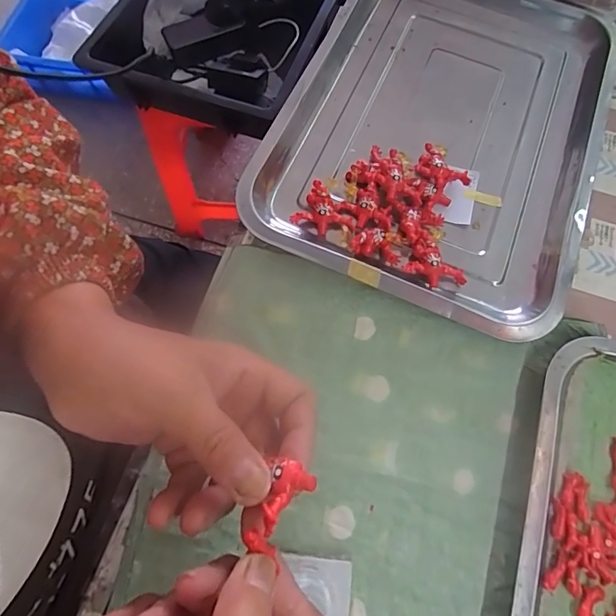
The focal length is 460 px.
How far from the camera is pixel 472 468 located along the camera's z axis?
0.324 m

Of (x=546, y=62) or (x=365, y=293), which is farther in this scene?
(x=546, y=62)

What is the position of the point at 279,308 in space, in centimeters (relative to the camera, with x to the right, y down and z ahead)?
(-1.9, -0.3, 35.2)

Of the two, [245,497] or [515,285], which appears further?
[515,285]

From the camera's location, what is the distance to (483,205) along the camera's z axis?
0.368 m

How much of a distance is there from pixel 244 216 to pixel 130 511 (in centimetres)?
20.1

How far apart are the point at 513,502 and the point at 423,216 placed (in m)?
0.204

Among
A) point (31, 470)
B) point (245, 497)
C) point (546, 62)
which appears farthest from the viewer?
point (546, 62)

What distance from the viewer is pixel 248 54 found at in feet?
2.294

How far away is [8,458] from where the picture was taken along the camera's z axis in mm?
262

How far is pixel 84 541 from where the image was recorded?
0.333m

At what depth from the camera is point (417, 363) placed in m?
0.345

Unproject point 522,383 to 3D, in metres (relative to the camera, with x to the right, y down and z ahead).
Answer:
(0.155, 0.051, 0.336)

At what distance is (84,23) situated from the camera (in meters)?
1.214

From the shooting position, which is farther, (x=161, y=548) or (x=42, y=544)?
(x=161, y=548)

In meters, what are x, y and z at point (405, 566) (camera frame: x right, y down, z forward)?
(0.062, 0.151, 0.315)

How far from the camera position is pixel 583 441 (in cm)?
32.5

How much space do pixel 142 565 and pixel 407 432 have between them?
177 mm

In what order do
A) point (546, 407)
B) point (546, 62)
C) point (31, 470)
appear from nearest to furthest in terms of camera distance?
point (31, 470)
point (546, 407)
point (546, 62)

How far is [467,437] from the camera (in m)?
0.329

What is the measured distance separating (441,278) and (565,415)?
125mm

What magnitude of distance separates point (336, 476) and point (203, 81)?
1.982ft

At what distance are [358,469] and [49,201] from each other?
9.95 inches
